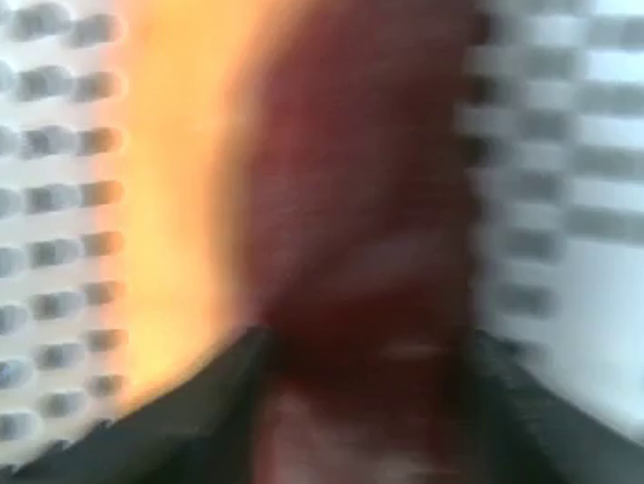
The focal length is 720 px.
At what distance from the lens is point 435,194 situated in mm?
126

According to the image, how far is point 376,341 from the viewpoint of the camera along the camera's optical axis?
0.430ft

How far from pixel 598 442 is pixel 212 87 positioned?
8.9 cm

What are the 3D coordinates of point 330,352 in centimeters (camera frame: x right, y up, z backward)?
(0.2, -2.0, -13.4)

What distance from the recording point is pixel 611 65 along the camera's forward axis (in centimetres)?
12.9

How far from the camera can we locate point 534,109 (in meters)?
0.137

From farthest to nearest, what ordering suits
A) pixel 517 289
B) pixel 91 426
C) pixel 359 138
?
pixel 517 289
pixel 359 138
pixel 91 426

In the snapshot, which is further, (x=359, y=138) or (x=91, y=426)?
(x=359, y=138)

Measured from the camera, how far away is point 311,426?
0.450 feet

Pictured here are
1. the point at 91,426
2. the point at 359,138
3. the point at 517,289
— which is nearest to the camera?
the point at 91,426

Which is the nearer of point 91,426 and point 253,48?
point 91,426

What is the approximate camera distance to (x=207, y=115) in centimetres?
13.4

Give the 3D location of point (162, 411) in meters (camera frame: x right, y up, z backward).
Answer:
(-0.021, -0.022, -0.097)

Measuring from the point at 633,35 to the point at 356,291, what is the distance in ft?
0.224

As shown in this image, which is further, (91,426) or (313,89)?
(313,89)

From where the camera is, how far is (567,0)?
0.429 feet

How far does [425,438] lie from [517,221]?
0.047m

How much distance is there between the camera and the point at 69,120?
0.452 ft

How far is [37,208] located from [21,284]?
0.046ft

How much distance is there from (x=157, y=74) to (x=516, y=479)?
0.097 metres

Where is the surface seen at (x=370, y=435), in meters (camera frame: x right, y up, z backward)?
(0.009, -0.036, -0.134)

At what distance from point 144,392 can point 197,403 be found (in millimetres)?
11

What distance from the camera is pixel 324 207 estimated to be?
128 millimetres
